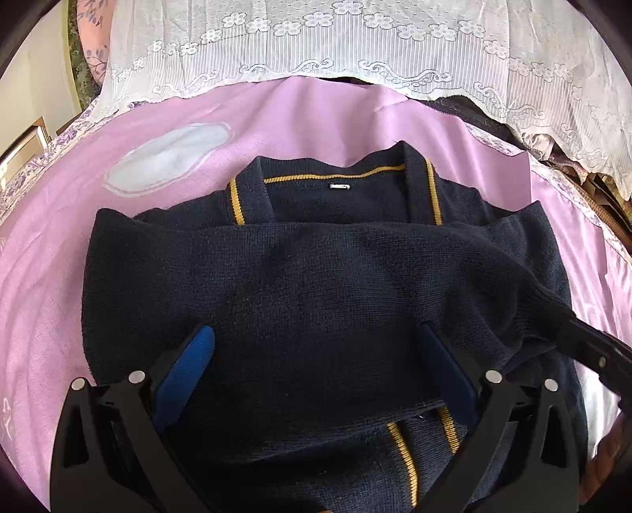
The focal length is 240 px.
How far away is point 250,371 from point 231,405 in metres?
0.018

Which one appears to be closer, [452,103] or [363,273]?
[363,273]

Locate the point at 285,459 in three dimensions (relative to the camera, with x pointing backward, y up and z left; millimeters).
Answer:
(-74, -82, 12)

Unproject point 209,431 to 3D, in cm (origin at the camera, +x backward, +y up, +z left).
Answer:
(-7.3, -7.0, 4.2)

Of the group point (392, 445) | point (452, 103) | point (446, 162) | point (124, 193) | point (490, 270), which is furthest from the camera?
point (452, 103)

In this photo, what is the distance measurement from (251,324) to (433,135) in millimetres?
303

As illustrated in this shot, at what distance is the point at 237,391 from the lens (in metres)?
0.089

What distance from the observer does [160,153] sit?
19.2 cm

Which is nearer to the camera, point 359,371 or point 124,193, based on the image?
point 359,371

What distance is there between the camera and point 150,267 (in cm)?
11.3

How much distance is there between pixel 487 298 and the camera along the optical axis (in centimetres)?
11.3

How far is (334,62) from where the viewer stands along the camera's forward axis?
1.106 feet

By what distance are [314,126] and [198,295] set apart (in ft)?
0.717

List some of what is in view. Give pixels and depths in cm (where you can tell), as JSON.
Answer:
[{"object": "cuff", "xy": [553, 308]}, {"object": "white lace cloth", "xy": [336, 43]}, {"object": "pink sheet", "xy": [300, 118], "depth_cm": 25.5}, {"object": "navy knit cardigan", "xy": [316, 284], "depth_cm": 11.3}]

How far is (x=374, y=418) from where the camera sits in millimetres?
78

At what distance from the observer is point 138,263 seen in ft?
0.367

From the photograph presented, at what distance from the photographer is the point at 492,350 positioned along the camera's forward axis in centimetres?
9.3

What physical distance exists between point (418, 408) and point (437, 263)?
0.074m
